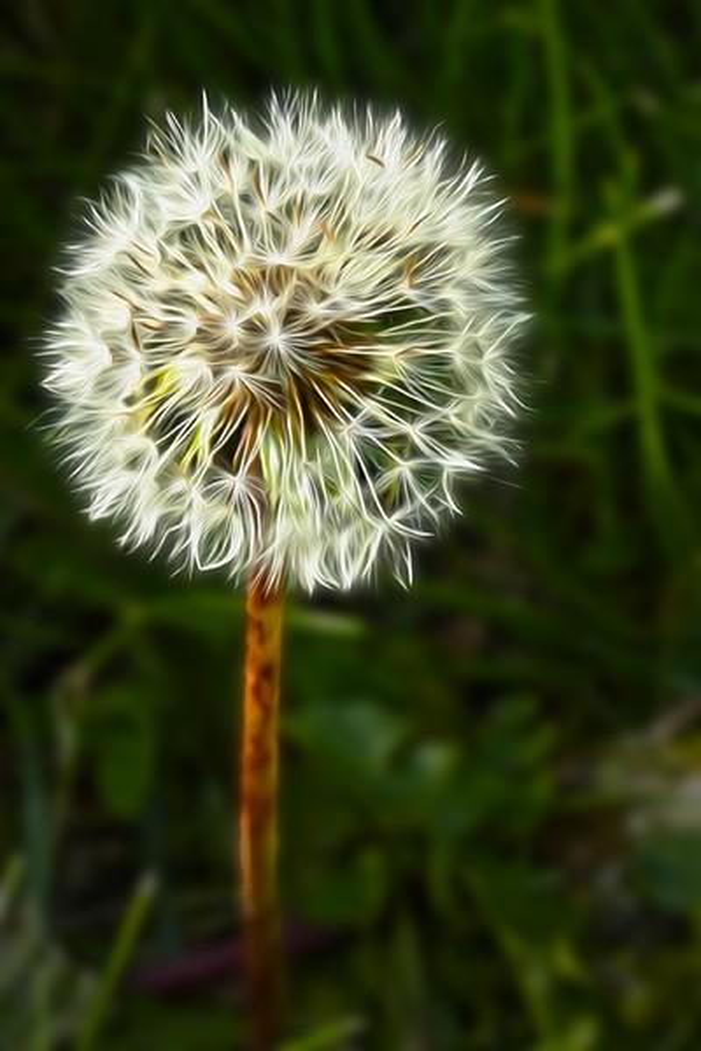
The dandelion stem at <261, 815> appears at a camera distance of 205 mm.
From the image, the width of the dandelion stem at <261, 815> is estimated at 3 mm.
